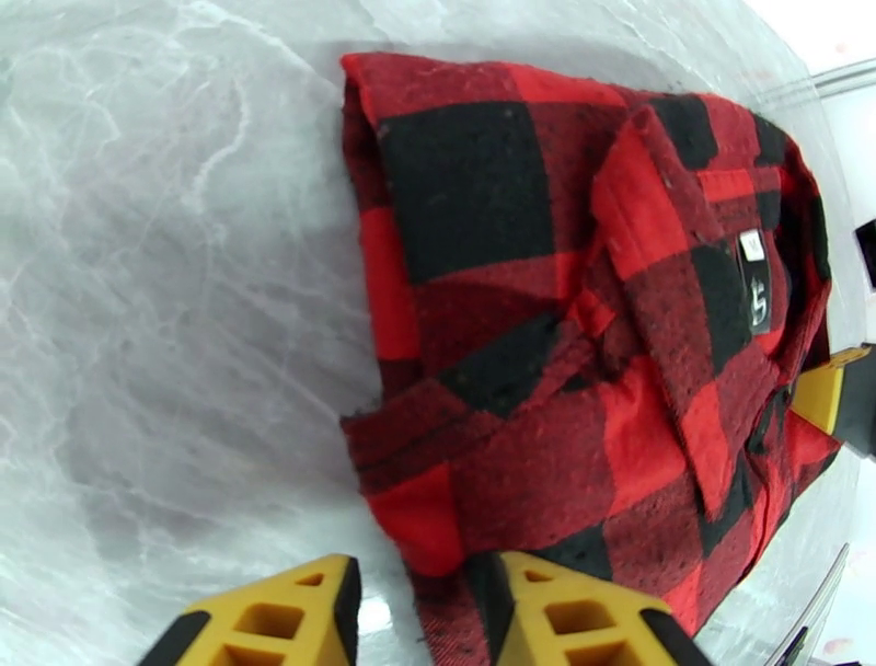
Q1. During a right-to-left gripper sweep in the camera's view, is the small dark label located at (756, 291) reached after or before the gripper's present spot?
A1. before

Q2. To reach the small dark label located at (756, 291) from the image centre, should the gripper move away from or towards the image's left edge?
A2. away from

